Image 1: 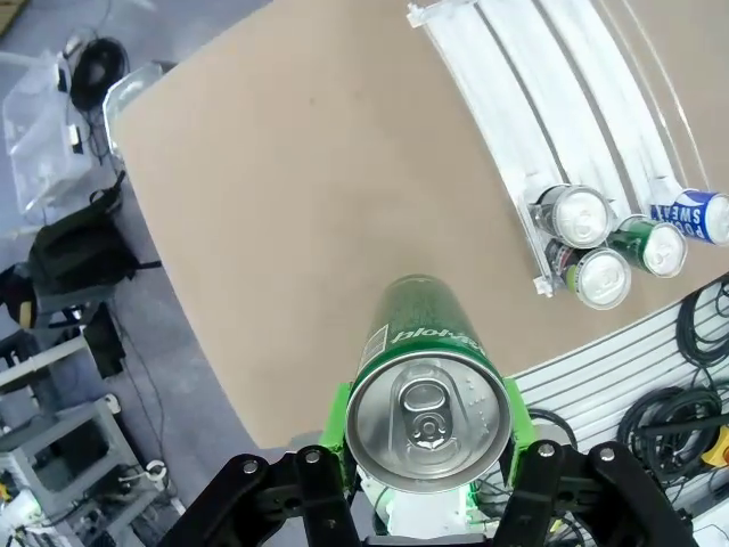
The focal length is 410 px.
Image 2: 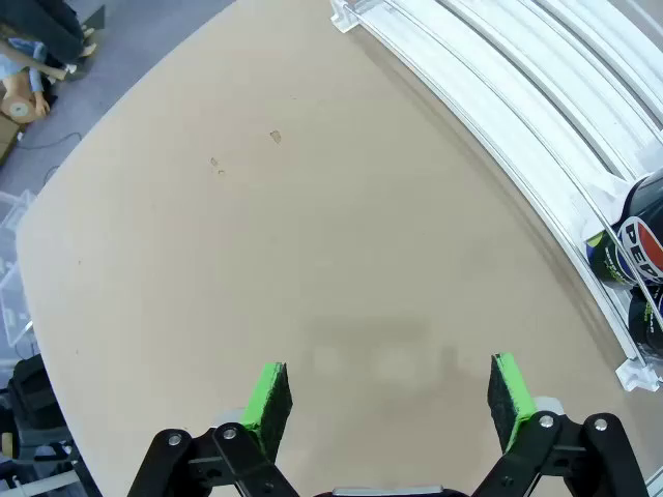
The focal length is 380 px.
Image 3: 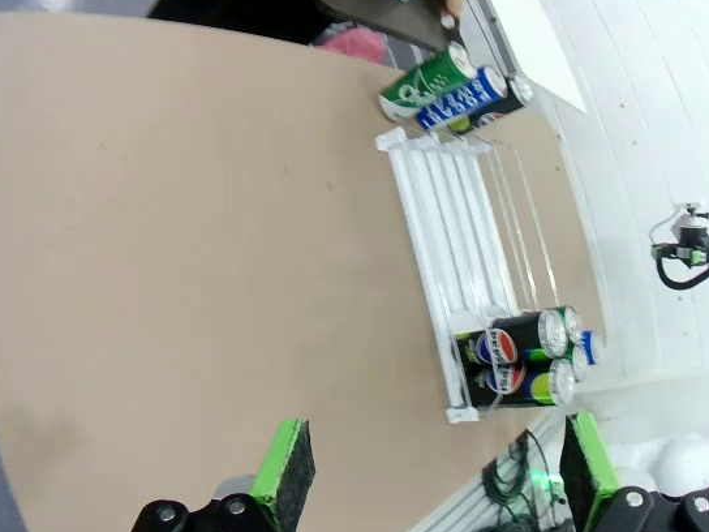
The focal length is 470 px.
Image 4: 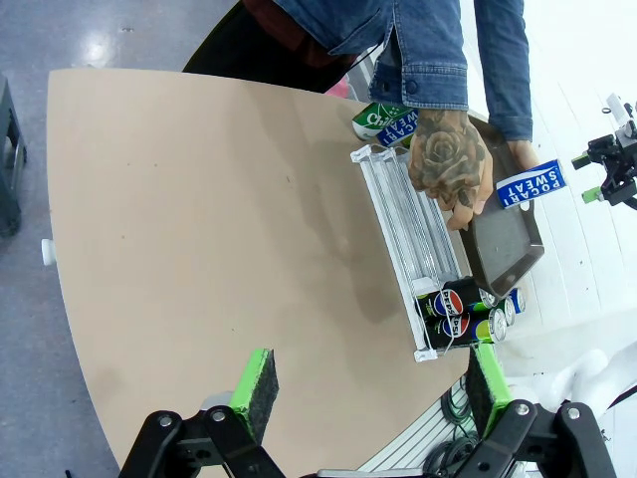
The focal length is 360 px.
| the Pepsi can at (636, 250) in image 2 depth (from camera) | 14.1 centimeters |
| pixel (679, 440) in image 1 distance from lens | 58.0 centimeters |
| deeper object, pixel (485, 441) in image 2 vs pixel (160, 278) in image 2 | Pixel (160, 278) in image 2 |
